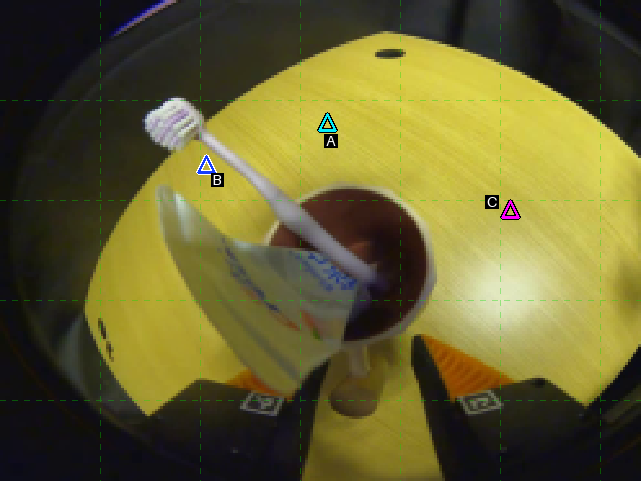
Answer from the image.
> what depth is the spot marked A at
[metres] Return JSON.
{"estimate_m": 0.260}
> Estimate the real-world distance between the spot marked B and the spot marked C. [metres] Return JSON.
{"estimate_m": 0.380}
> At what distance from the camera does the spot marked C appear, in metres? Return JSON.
{"estimate_m": 0.168}
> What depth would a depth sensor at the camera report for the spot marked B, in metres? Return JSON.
{"estimate_m": 0.305}
